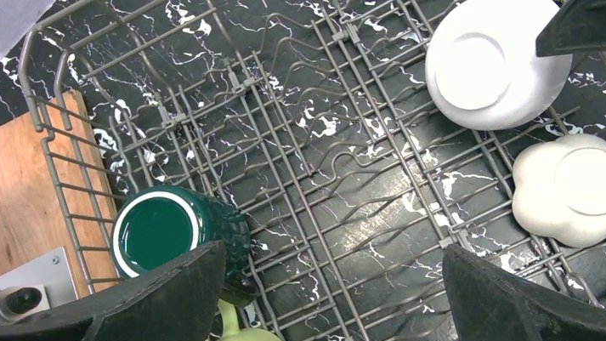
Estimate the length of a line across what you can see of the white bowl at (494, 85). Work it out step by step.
Actual span ≈ 10.5 cm
Opposite edges: (426, 65), (570, 65)
Span in pixels = 570 − 426 = 144 px
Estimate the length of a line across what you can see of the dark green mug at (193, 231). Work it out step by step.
Actual span ≈ 10.9 cm
Opposite edges: (113, 230), (249, 233)
Span in pixels = √((249 − 113)² + (233 − 230)²) = 136 px
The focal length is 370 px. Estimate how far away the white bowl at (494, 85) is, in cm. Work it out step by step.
Distance from the camera = focal length × actual span ÷ span in pixels = 370 × 10.5 ÷ 144 = 27.0 cm
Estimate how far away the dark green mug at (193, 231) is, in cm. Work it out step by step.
Distance from the camera = focal length × actual span ÷ span in pixels = 370 × 10.9 ÷ 136 = 29.7 cm
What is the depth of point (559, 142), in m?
0.301
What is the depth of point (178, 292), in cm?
10.5
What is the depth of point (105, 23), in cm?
43.7
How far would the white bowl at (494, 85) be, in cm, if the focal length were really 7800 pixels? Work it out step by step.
Distance from the camera = focal length × actual span ÷ span in pixels = 7800 × 10.5 ÷ 144 = 568.8 cm
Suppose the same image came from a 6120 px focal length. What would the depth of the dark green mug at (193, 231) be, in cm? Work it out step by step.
Distance from the camera = focal length × actual span ÷ span in pixels = 6120 × 10.9 ÷ 136 = 490.5 cm
